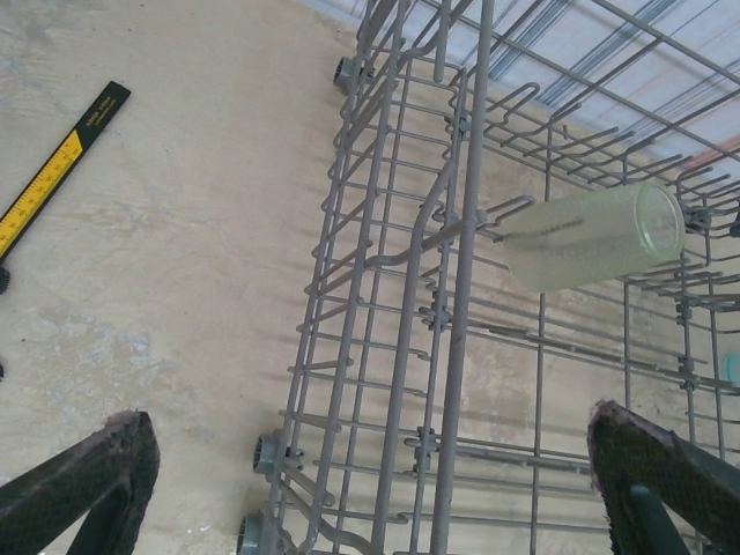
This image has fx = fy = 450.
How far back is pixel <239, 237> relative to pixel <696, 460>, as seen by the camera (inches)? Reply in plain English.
11.7 inches more distance.
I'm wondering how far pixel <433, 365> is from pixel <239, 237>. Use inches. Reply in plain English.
Somewhere around 7.4 inches.
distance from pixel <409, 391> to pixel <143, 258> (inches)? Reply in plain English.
Roughly 8.9 inches.
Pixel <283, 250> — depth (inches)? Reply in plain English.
It's 14.7 inches away.
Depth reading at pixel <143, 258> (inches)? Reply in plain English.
Depth: 13.1 inches.
